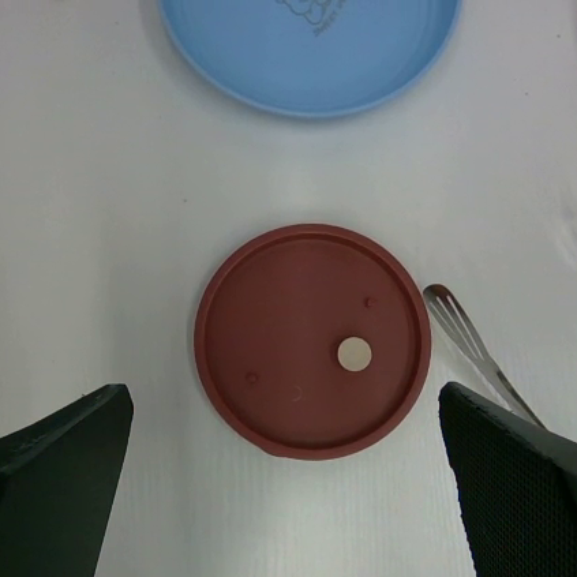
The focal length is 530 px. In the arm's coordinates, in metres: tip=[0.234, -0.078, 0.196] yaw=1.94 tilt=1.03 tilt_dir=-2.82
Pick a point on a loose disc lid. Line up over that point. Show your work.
Loose disc lid: at (311, 341)
Going straight down, the gripper lands at: (264, 404)
Offset right in the picture ≈ 0.029 m
Offset up in the picture ≈ 0.038 m
Picture right, in the arm's axes = (cos(yaw), sin(yaw)) = (cos(1.94), sin(1.94)) = (-0.361, 0.933)
Picture up, in the arm's axes = (-sin(yaw), cos(yaw)) = (-0.933, -0.361)
Move = offset right * picture right + offset up * picture up = 0.029 * (-0.361, 0.933) + 0.038 * (-0.933, -0.361) = (-0.046, 0.013) m
Target = tip + move = (0.234, -0.078) + (-0.046, 0.013) = (0.188, -0.065) m
Length of the move = sqrt((-0.046)^2 + 0.013^2) = 0.048 m
Lined up before moving (within 0.02 m)? 0.048 >= 0.02, so no
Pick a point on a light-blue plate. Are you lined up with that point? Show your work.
Light-blue plate: at (311, 55)
Going straight down, the gripper lands at: (264, 404)
Offset right in the picture ≈ 0.031 m
Offset up in the picture ≈ 0.229 m
Picture right, in the arm's axes = (cos(yaw), sin(yaw)) = (cos(1.94), sin(1.94)) = (-0.361, 0.933)
Picture up, in the arm's axes = (-sin(yaw), cos(yaw)) = (-0.933, -0.361)
Move = offset right * picture right + offset up * picture up = 0.031 * (-0.361, 0.933) + 0.229 * (-0.933, -0.361) = (-0.225, -0.054) m
Target = tip + move = (0.234, -0.078) + (-0.225, -0.054) = (0.009, -0.132) m
Length of the move = sqrt((-0.225)^2 + (-0.054)^2) = 0.231 m
Lined up (within 0.02 m)? 0.231 >= 0.02, so no
